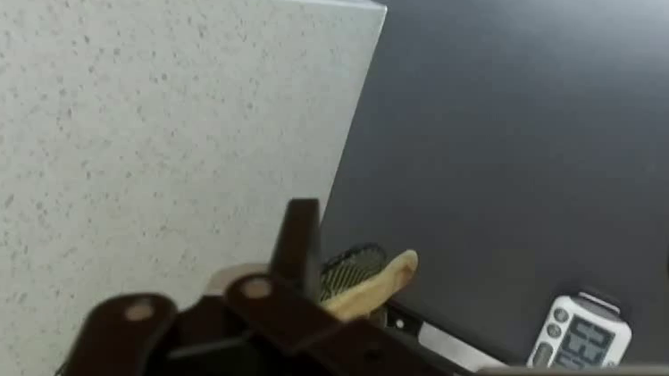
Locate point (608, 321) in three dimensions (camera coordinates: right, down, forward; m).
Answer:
(0.213, 0.104, 0.507)

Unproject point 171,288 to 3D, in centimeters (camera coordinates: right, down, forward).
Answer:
(-10.7, 6.5, 44.1)

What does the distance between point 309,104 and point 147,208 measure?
6.74 inches

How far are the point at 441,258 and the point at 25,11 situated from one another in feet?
1.351

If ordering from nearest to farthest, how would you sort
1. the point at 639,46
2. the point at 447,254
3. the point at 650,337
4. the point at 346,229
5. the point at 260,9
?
the point at 260,9 → the point at 639,46 → the point at 650,337 → the point at 447,254 → the point at 346,229

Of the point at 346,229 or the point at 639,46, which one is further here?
the point at 346,229

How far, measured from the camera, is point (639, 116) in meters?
0.486

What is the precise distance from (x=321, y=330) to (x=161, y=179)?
11.76 inches

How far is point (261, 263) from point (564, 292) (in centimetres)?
25.1

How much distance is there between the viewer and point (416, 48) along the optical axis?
1.824ft

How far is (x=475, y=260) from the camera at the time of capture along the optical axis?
56.8 centimetres

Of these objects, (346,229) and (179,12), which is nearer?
(179,12)

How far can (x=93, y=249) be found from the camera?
1.164ft

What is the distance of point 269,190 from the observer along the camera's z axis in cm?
50.8

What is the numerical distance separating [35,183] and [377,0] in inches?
13.86

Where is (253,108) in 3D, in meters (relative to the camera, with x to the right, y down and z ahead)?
(-0.054, -0.053, 0.436)

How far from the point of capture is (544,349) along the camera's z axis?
0.532 metres

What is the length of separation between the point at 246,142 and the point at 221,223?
6.1 cm

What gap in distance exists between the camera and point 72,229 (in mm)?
334

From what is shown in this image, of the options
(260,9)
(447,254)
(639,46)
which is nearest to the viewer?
(260,9)

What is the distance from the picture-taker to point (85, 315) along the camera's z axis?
37.3 centimetres

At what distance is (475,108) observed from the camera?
54.3 cm

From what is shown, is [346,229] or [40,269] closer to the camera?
[40,269]
